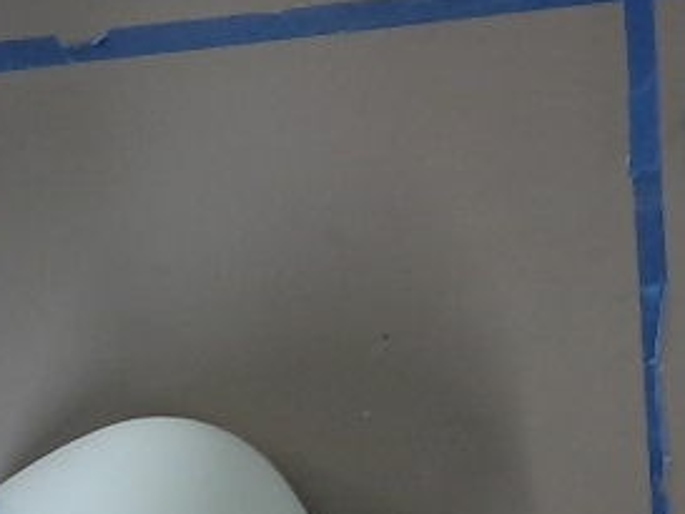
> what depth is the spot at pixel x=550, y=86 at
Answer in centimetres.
About 37.6 cm.
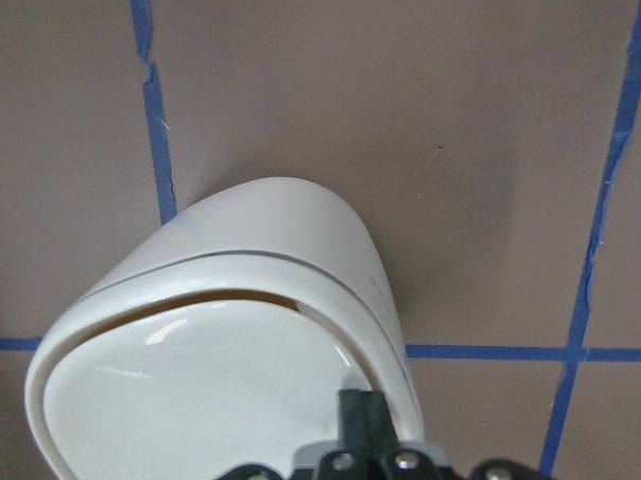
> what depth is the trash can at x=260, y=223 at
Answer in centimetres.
About 18.1 cm.
